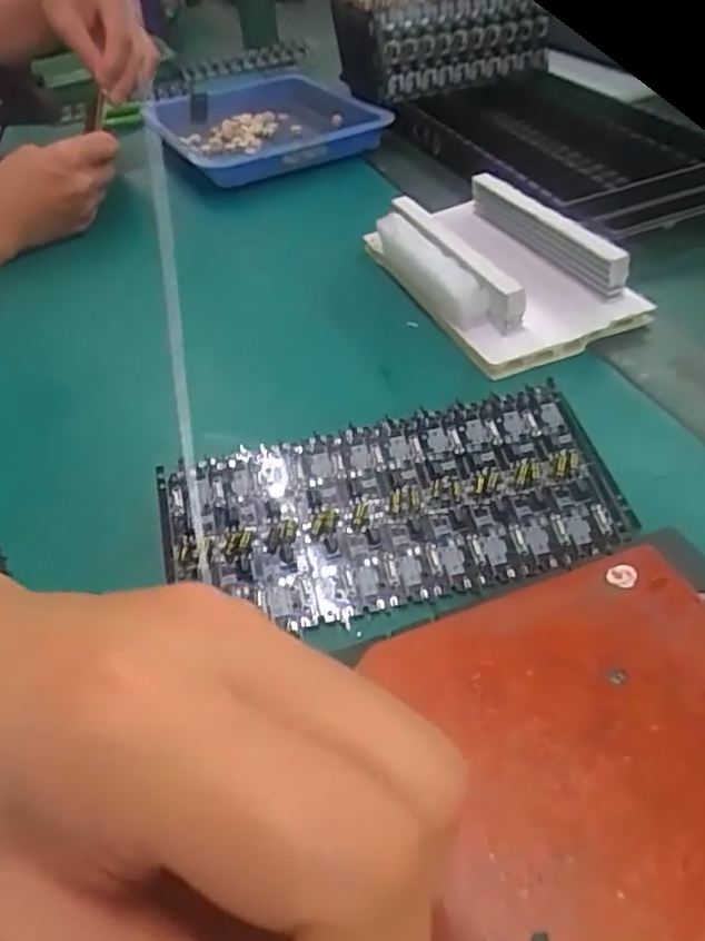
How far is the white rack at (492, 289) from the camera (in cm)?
39.5
